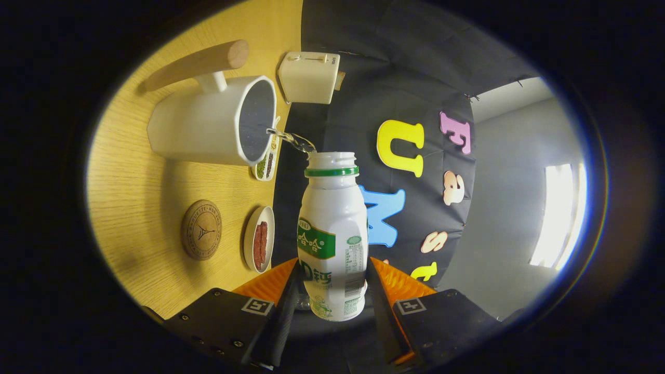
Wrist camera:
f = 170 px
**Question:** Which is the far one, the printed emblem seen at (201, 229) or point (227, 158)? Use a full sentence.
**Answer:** Of the printed emblem seen at (201, 229) and point (227, 158), the one sitting further away is the printed emblem seen at (201, 229).

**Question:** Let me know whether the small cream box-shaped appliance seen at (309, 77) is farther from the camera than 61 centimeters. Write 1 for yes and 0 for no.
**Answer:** 0

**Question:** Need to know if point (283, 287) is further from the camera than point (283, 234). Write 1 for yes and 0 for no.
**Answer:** 0

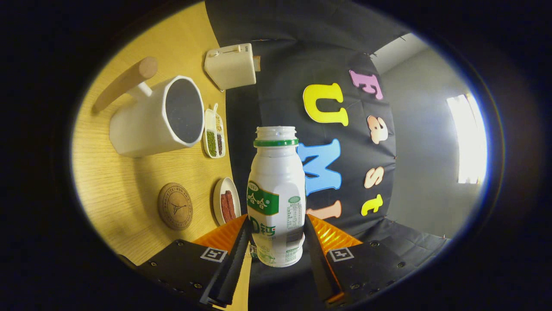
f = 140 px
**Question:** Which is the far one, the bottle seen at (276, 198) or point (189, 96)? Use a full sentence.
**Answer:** Of the bottle seen at (276, 198) and point (189, 96), the one sitting further away is point (189, 96).

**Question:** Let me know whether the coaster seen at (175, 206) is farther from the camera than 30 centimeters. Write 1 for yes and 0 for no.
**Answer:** 0

